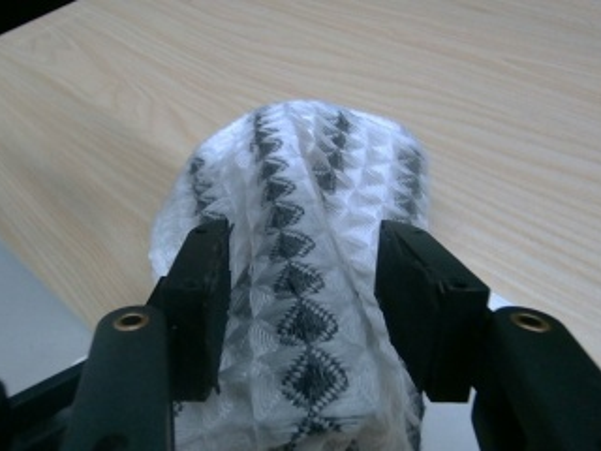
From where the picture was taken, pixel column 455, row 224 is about 7.8 inches away.
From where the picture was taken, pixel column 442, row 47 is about 11.5 inches away.
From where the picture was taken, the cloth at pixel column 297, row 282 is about 3.6 inches away.
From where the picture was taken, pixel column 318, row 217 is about 4.2 inches away.
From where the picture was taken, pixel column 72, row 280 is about 7.2 inches away.
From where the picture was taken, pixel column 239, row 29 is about 13.0 inches away.
